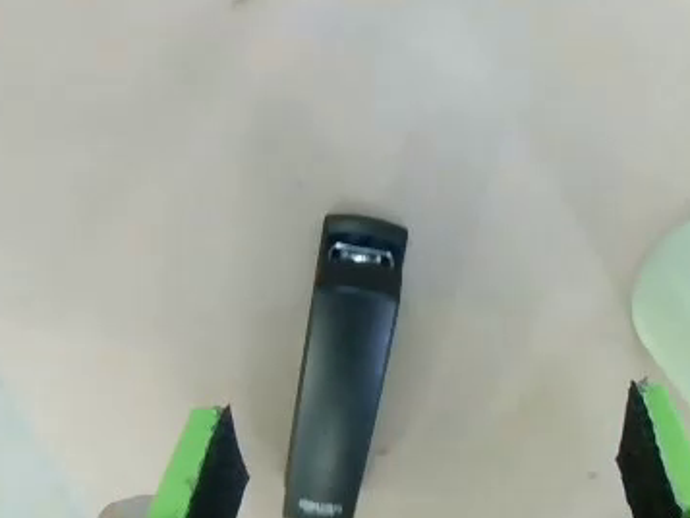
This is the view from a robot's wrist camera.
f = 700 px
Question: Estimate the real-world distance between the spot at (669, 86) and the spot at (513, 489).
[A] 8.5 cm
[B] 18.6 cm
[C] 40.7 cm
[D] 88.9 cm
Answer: [B]

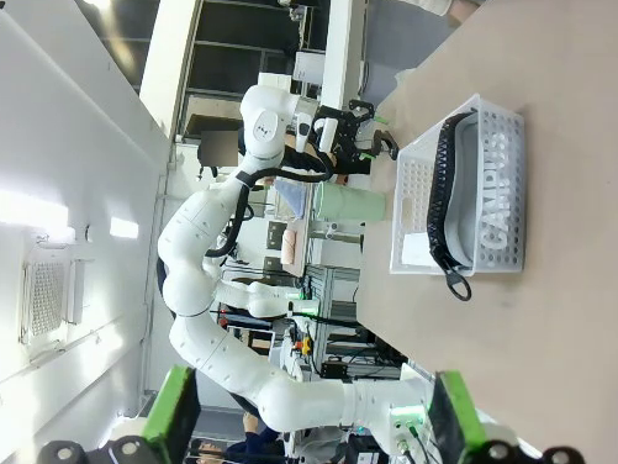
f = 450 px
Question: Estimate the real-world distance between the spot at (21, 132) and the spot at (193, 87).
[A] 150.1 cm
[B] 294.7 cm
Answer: [B]

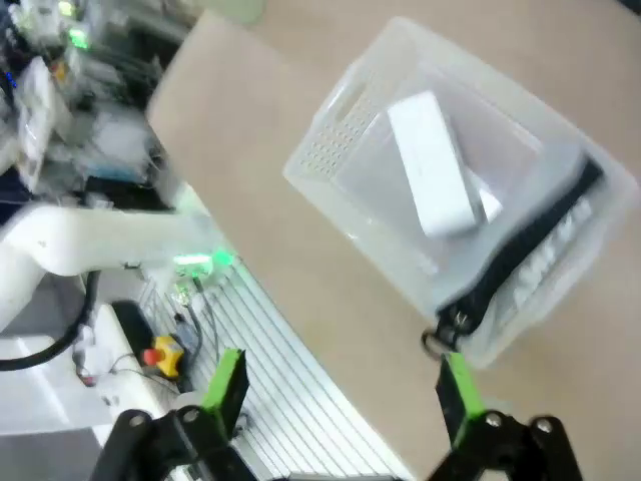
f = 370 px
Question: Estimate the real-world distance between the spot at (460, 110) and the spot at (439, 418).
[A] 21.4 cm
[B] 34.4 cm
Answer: [B]

